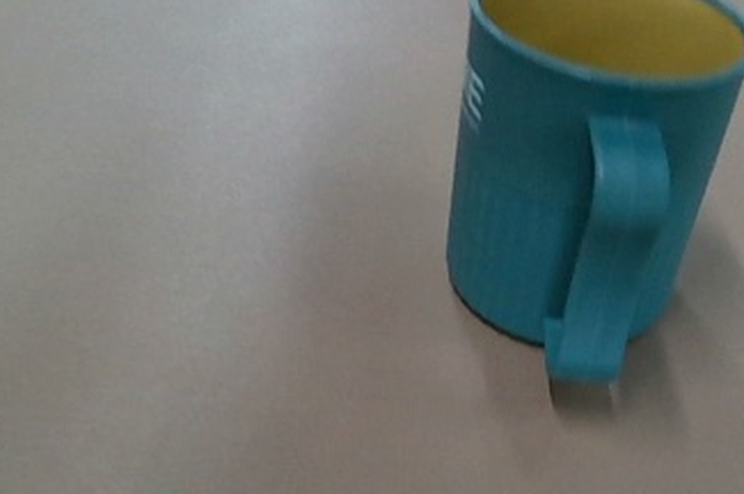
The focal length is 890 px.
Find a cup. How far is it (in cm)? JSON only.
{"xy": [589, 158], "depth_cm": 22.8}
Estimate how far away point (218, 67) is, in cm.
38.7
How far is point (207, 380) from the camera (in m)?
0.242
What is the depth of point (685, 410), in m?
0.255
